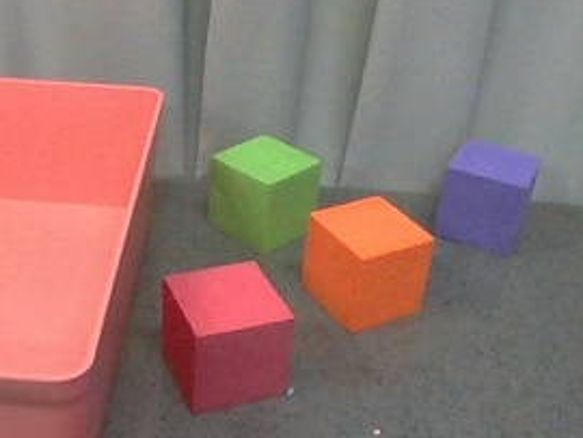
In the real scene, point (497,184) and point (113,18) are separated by 32.4 cm, point to point.
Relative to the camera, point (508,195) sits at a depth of 65.4 cm.
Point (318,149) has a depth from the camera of 75.3 cm.
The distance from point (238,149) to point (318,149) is 10.8 cm.
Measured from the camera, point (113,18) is 68.5 cm away.
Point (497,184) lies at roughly 65.5 cm from the camera.
